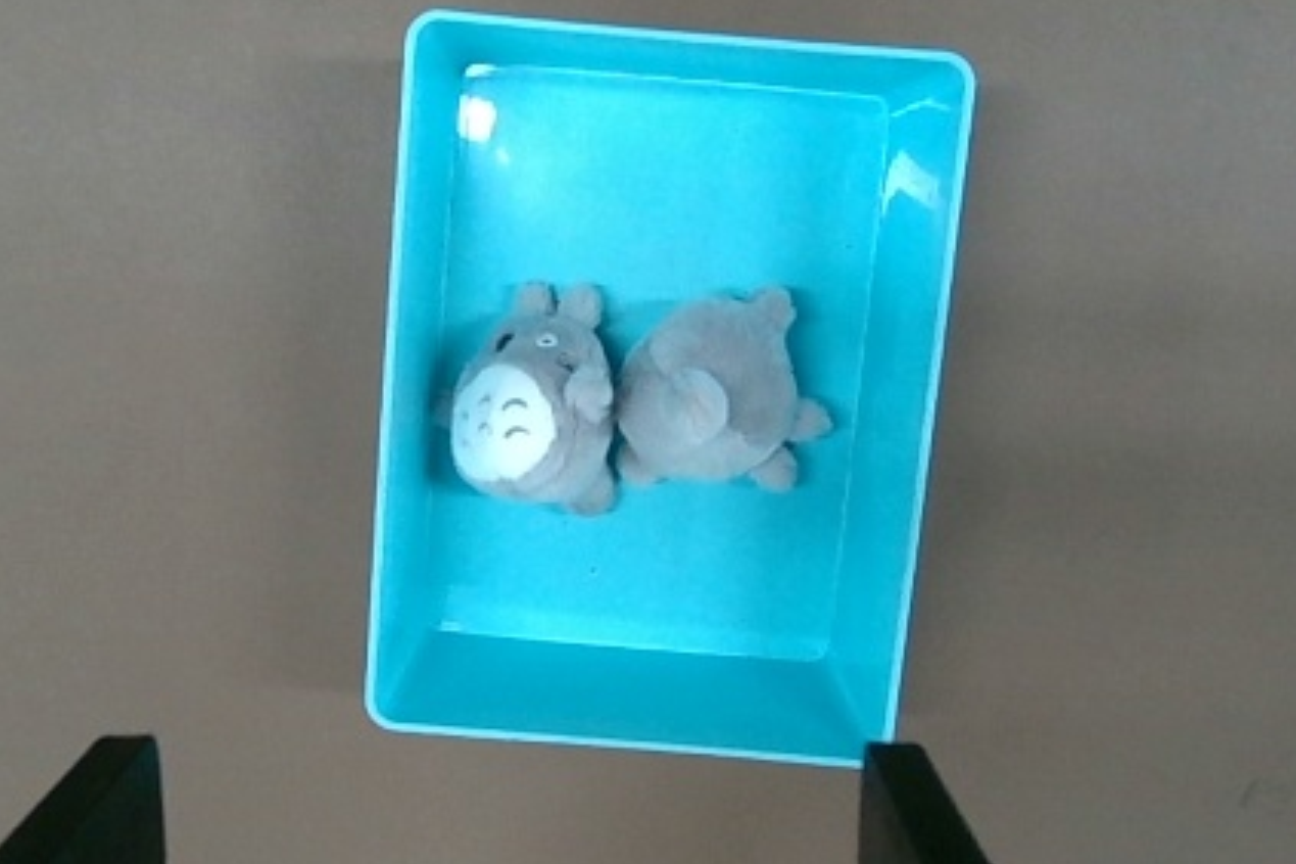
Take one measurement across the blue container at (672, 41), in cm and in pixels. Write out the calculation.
Physical size ≈ 24.6 cm
Edges: (384, 369), (931, 413)
Size in the image = √((931 − 384)² + (413 − 369)²) = 549 px
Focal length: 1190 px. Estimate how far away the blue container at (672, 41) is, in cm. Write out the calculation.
Depth = focal length × physical size / size in the image = 1190 × 24.6 / 549 = 53.3 cm
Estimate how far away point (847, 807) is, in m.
0.653
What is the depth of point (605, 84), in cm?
60.0
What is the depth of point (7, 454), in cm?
62.8
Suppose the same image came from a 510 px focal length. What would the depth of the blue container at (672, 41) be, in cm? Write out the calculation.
Depth = focal length × physical size / size in the image = 510 × 24.6 / 549 = 22.9 cm
